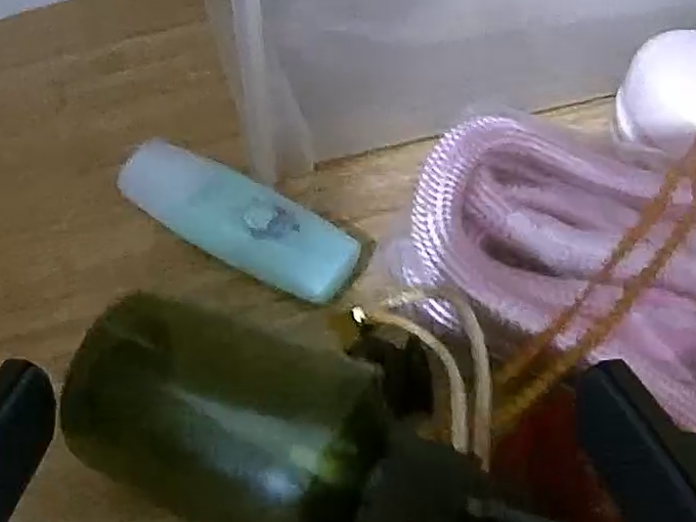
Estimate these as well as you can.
Take the dark green spray bottle as the reference point: in the frame, is the teal tube up or down from it?
Options: up | down
Answer: up
Should the dark green spray bottle go left or right if it is to be horizontally centred in this photo?
Options: right | left
Answer: right
If someone dragged the dark green spray bottle to the teal tube, would that drag bring the object closer to the camera or farther from it?
Options: closer | farther
Answer: farther
Would the gripper, opening to 1.7 inches, be wide enough for the teal tube?
Options: No | Yes
Answer: Yes
